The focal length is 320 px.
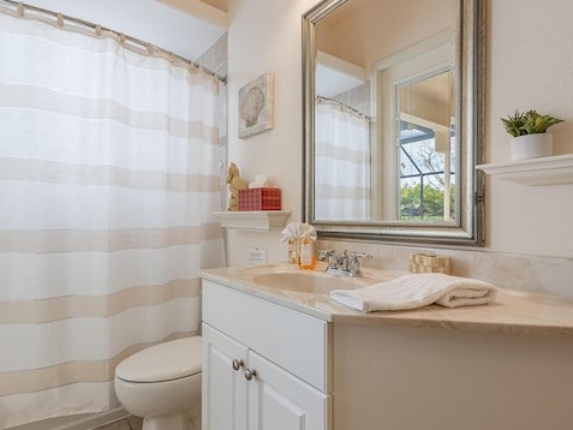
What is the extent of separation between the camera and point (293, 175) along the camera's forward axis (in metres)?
1.54

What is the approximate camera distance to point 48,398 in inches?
55.8

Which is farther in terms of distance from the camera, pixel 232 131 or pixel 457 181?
pixel 232 131

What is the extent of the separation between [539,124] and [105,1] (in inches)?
79.6

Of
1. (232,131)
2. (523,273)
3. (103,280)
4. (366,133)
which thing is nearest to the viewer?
(523,273)

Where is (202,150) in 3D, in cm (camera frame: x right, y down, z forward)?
(-54, -40, 198)

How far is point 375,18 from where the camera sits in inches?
48.2

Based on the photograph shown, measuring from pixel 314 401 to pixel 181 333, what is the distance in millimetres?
1343

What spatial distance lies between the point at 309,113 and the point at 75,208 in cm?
121

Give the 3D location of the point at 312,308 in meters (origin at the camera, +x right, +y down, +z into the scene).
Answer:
(0.06, 0.21, 0.74)

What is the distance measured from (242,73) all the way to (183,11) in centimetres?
47

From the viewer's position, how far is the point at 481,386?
0.67 metres

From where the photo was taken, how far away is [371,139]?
1243mm

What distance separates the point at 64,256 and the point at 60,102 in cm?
74

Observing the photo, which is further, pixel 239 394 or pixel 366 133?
pixel 366 133

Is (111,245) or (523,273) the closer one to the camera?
(523,273)

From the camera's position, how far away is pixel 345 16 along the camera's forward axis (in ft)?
4.33

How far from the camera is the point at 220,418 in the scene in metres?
1.07

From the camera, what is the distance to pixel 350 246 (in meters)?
1.29

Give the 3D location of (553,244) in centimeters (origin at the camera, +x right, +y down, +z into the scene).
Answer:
(64, 7, 85)

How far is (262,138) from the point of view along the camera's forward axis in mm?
1724

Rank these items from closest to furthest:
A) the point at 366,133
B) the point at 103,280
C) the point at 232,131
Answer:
the point at 366,133, the point at 103,280, the point at 232,131

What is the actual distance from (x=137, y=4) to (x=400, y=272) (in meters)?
1.90
